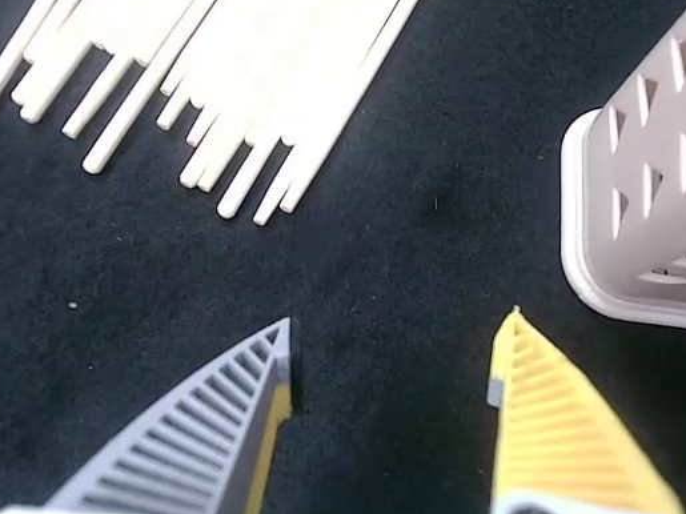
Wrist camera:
**Question:** closer to camera: pixel <553, 0> or pixel <429, 364>?
**Answer:** pixel <429, 364>

**Question:** How far is pixel <60, 321> from where the picture was taken? No need to be exact.
**Answer:** around 17 cm

**Question:** What's the camera's distance to pixel <47, 240>? No need to be exact.
**Answer:** around 18 cm

**Question:** What's the depth of pixel <434, 29> in this frame? No need to be exact.
**Answer:** around 21 cm

